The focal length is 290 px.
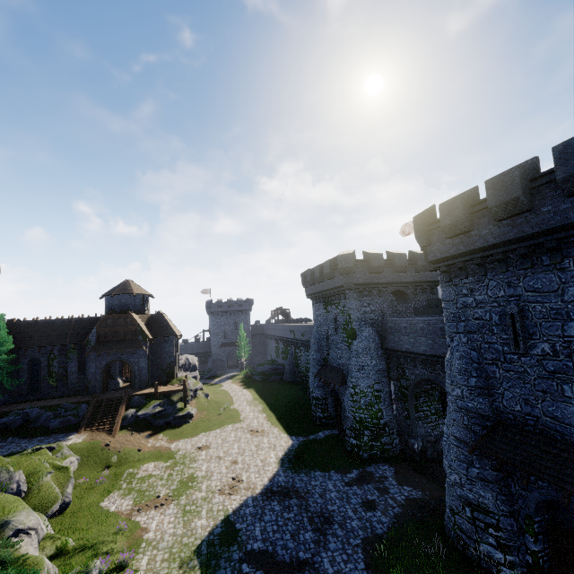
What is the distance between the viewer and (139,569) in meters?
13.4

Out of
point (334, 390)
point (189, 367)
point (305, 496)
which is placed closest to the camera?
point (305, 496)

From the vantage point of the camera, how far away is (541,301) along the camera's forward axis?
37.2 ft

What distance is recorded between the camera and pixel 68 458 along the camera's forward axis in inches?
867

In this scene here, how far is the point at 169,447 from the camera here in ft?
87.3

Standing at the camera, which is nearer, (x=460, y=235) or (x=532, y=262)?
(x=532, y=262)

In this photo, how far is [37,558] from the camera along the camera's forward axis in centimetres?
1184

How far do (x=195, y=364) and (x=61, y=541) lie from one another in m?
31.8

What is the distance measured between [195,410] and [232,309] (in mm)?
39352

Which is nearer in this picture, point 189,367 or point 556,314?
point 556,314

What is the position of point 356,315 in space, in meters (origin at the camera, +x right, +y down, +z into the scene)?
(6.24, 2.54, 25.78)

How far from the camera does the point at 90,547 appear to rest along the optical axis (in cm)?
1455

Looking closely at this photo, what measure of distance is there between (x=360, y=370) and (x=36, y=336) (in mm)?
37849

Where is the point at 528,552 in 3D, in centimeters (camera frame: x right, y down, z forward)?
(1006, 1107, 1195)

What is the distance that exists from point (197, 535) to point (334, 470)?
413 inches

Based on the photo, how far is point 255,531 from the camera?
1551 cm

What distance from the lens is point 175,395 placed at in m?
35.3

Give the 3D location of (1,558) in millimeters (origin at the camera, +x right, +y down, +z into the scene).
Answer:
(-10832, 10288, 10883)

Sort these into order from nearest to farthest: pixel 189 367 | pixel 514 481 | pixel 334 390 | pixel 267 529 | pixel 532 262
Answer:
pixel 532 262 → pixel 514 481 → pixel 267 529 → pixel 334 390 → pixel 189 367

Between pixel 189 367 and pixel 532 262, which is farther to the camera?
pixel 189 367

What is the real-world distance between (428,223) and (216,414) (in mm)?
31701

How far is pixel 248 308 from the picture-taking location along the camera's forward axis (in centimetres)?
7375

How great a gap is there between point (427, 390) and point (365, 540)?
12.6 meters
